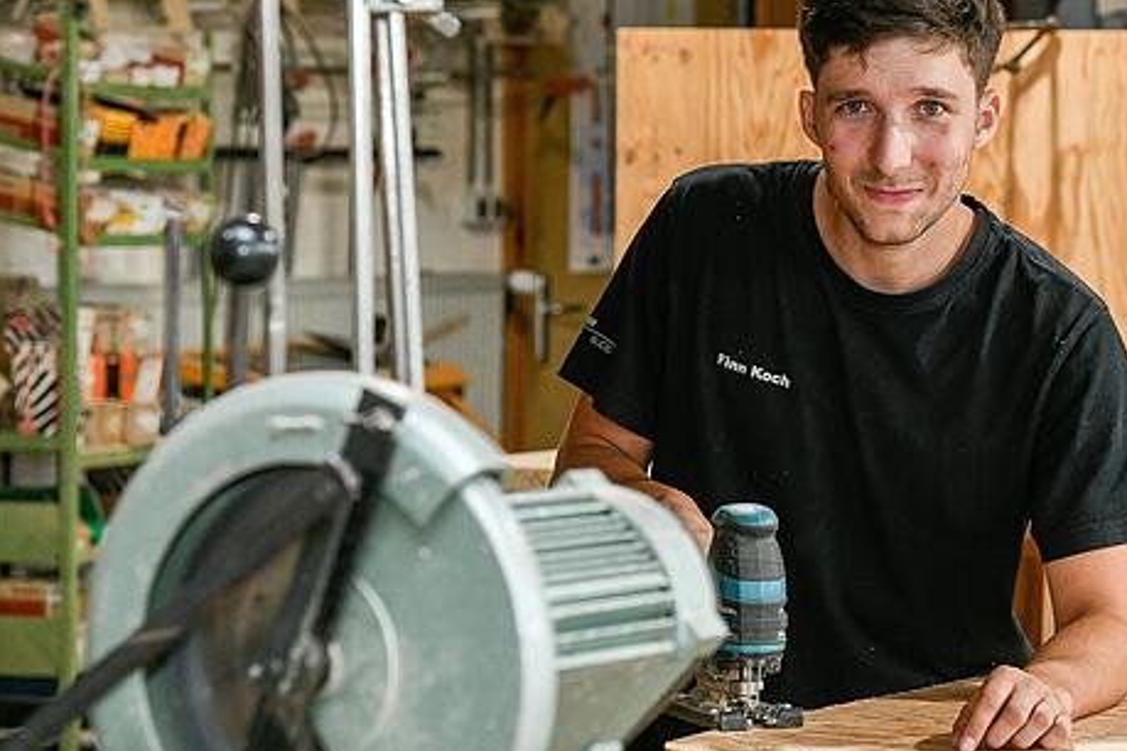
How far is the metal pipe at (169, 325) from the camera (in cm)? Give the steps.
Edges: (172, 216), (170, 428)
Physical size: about 13.3 cm
Apparent size = sqrt((172 - 170)^2 + (428 - 216)^2) = 212 px
Focal length: about 2620 px
Depth = focal length * physical size / apparent size = 2620 * 13.3 / 212 = 164.4 cm
